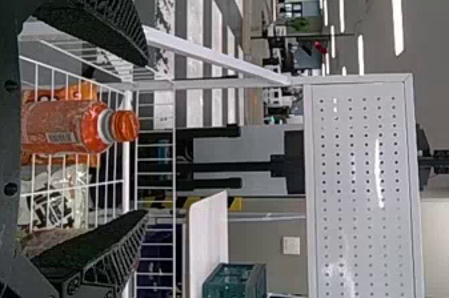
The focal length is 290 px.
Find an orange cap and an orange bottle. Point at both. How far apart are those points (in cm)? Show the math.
Orange cap: at (124, 119), depth ≈ 33.2 cm
Orange bottle: at (67, 127), depth ≈ 31.9 cm
Difference in the image plane ≈ 5.9 cm
Depth difference = 33.2 − 31.9 = 1.3 cm
Total distance = √(difference in the image plane² + depth difference²) = √(5.9² + 1.3²) = 6.0 cm
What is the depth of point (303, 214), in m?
2.097
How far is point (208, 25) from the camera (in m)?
3.943
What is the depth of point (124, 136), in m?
0.333
